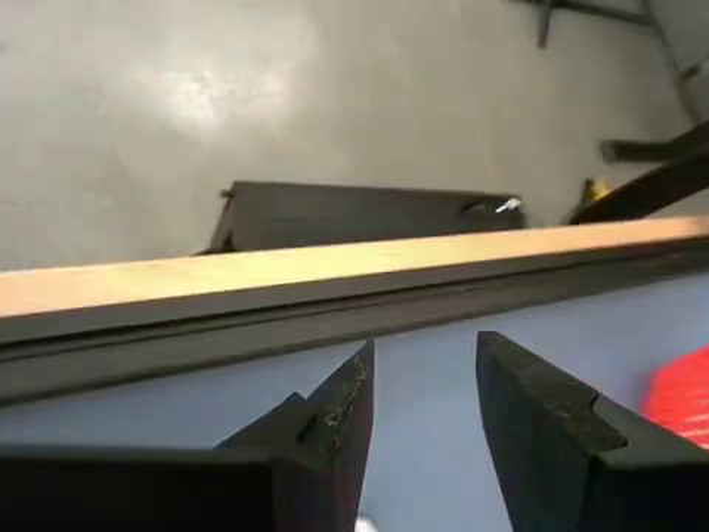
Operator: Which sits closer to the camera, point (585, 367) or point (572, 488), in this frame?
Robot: point (572, 488)
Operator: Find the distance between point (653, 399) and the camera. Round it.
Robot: Its depth is about 0.22 metres.
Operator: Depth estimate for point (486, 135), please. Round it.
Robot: Looks like 1.53 metres.
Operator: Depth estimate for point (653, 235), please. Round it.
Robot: Roughly 0.25 metres from the viewpoint.
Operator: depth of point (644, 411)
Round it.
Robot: 0.22 metres or so.
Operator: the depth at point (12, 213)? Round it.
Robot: 0.94 metres, roughly.
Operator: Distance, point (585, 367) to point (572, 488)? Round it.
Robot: Around 0.17 metres, point to point.
